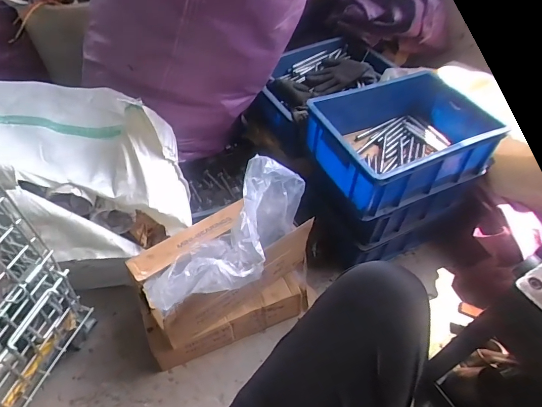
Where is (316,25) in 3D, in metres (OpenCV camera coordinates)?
(0.162, -0.636, 1.359)

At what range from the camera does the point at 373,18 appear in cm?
116.8

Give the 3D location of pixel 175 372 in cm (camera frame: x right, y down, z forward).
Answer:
(-23.1, 41.1, 92.4)

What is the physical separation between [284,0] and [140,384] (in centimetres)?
89.6

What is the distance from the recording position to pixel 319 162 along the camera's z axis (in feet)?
3.143

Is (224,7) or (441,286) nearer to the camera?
(224,7)

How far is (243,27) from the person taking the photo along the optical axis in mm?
781

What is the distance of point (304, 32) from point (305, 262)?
2.945ft

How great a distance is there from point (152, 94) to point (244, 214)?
42.8 centimetres

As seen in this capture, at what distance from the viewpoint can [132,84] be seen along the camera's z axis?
920 millimetres

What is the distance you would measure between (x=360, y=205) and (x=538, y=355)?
1.358 ft

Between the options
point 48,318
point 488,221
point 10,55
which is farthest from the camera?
point 10,55

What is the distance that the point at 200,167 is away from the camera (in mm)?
1217

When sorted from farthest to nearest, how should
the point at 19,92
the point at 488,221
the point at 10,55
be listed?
the point at 10,55 → the point at 488,221 → the point at 19,92

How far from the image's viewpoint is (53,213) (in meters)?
0.777

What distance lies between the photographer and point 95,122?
84.6 centimetres

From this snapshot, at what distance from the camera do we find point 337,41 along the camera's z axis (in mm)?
1257

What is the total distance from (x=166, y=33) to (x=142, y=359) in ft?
2.430

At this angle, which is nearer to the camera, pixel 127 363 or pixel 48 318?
pixel 48 318

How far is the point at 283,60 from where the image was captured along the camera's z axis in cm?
123.3

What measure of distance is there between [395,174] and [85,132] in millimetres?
681

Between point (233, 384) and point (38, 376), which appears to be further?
point (233, 384)

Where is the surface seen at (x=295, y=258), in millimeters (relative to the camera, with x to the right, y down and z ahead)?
(60, 138, 945)
